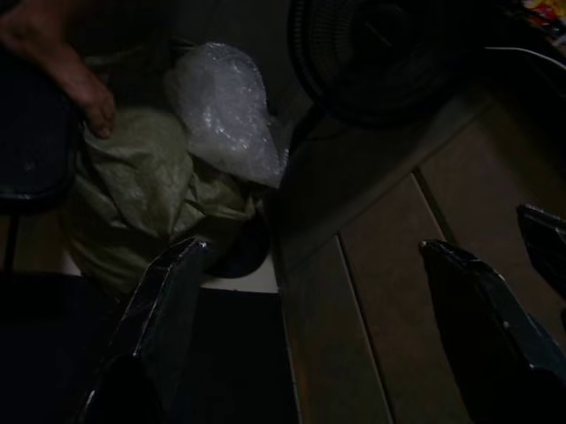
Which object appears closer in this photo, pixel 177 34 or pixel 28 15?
pixel 28 15

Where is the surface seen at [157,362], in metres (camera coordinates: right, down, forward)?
(-0.025, 0.030, 0.069)

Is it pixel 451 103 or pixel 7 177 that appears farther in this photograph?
pixel 451 103

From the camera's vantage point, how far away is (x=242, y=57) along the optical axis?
841mm

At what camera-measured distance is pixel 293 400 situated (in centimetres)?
89.5

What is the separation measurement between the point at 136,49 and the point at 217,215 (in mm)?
452

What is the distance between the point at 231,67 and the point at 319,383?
2.484 ft

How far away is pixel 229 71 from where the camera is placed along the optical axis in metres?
0.798

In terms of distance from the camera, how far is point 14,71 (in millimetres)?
572

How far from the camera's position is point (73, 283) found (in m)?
0.797

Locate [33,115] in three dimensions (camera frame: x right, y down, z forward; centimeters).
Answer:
(-38.6, -14.3, 54.5)

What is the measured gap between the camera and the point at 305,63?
681mm

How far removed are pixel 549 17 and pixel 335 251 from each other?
1.950 ft

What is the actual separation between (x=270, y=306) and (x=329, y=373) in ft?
0.851

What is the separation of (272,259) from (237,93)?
524 millimetres

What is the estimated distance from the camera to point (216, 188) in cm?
75.7

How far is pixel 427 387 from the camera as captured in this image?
600 mm

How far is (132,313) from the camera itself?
7.2 cm

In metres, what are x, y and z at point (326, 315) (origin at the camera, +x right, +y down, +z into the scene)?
(0.093, 0.253, 0.859)

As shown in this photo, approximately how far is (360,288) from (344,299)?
0.056m

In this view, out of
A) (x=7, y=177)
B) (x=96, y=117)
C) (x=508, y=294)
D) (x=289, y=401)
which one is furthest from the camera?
(x=289, y=401)

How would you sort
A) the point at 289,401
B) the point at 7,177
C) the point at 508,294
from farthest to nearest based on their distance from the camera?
the point at 289,401, the point at 7,177, the point at 508,294

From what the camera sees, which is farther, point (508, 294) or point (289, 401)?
point (289, 401)
